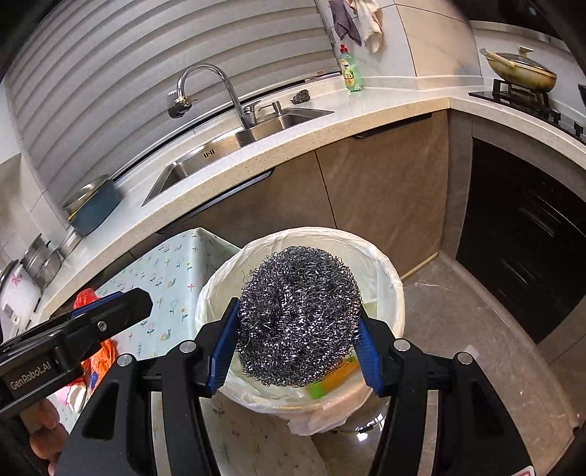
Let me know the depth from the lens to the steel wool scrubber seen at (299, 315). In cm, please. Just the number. 9.4
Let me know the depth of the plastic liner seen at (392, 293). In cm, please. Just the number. 23.1
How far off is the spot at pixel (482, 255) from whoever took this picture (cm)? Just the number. 67.5
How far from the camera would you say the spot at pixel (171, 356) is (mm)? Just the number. 66
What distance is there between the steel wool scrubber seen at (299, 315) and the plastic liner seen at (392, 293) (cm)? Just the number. 17.4
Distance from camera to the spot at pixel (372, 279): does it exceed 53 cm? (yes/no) No
